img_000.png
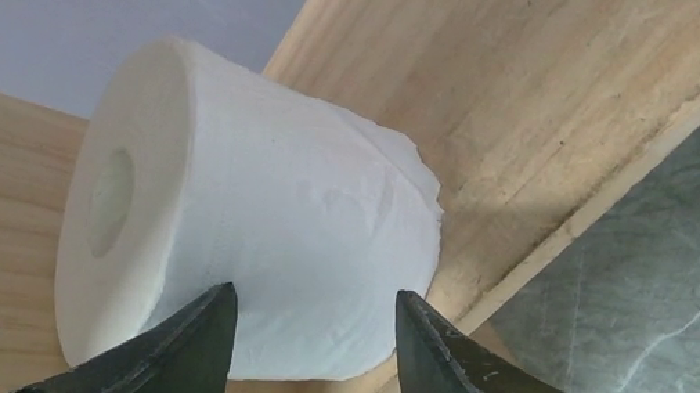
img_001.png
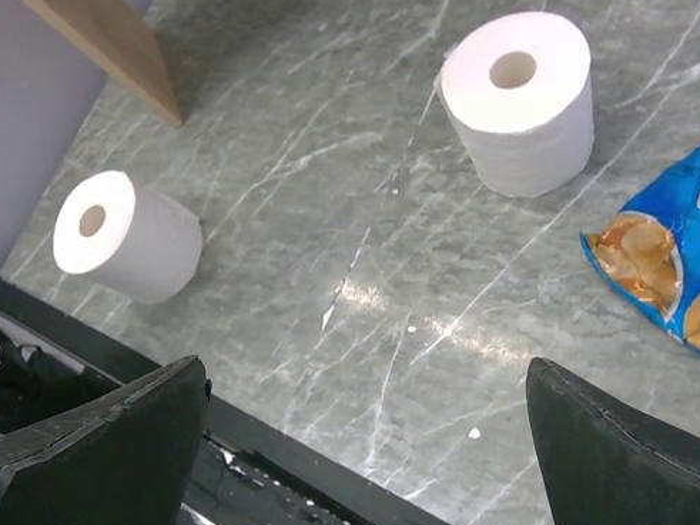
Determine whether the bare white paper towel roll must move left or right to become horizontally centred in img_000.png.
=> right
